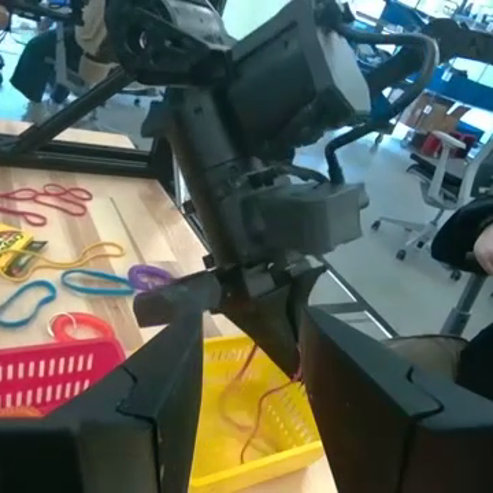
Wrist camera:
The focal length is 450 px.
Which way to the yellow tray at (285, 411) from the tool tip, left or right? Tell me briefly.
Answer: Aligning the TCP with the yellow tray at (285, 411) requires a shift to the right.
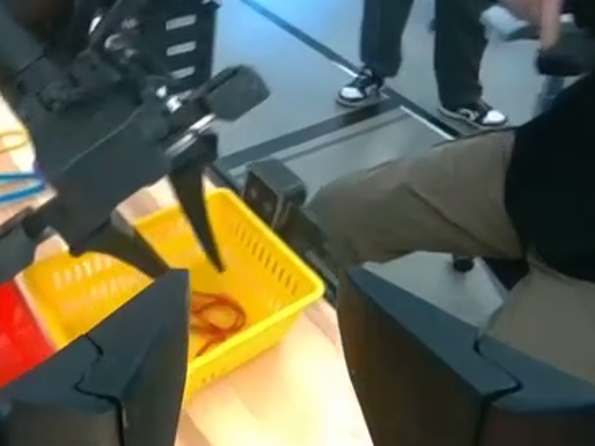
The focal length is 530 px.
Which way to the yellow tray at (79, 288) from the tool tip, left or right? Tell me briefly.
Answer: Aligning the TCP with the yellow tray at (79, 288) requires a shift to the left.
